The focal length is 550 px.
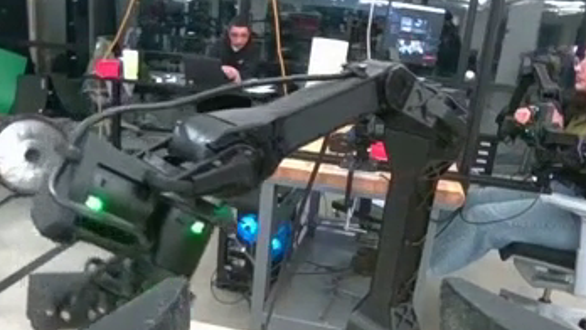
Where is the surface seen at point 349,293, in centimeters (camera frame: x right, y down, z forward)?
(25.2, 58.3, 243.8)

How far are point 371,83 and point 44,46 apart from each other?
5051 mm

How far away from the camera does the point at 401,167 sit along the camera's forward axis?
58.3cm

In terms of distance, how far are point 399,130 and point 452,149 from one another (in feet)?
0.195

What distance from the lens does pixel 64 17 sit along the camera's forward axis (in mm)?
4816

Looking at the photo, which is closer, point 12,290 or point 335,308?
point 335,308

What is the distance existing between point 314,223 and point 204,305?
80.0 centimetres

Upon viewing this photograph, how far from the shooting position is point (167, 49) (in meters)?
4.765

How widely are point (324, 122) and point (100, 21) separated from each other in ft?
15.693

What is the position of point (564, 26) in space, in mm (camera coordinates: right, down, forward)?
(2078, -1056, 4342)

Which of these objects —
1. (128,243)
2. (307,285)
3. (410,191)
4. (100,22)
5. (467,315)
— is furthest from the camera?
(100,22)

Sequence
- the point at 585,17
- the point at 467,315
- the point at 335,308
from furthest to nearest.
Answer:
the point at 585,17 → the point at 335,308 → the point at 467,315

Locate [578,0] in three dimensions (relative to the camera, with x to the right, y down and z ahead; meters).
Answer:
(2.144, -1.227, 4.281)

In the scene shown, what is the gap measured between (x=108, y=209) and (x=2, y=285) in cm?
261.5

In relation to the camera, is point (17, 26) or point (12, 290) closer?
point (12, 290)

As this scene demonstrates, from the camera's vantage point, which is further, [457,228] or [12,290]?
[12,290]

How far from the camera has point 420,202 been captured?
587 millimetres

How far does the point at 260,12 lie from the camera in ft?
15.008

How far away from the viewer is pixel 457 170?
202.2cm

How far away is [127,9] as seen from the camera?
4.742 metres

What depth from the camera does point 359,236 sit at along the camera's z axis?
2.823 m

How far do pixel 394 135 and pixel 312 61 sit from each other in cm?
211.1

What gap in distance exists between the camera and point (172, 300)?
9.1 cm
